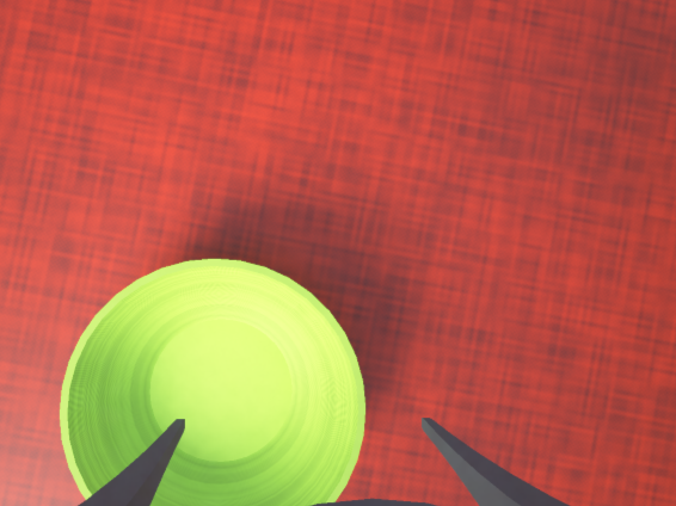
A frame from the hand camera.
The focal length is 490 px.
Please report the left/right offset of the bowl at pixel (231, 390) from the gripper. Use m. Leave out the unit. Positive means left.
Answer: 0.030
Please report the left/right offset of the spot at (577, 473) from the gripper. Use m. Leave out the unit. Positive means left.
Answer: -0.137
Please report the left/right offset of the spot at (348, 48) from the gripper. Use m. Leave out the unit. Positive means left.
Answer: -0.026
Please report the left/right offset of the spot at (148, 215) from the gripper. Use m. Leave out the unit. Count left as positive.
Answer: 0.070
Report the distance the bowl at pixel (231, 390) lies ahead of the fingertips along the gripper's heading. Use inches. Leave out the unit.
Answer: 2.6
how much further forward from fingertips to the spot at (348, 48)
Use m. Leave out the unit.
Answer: 0.068
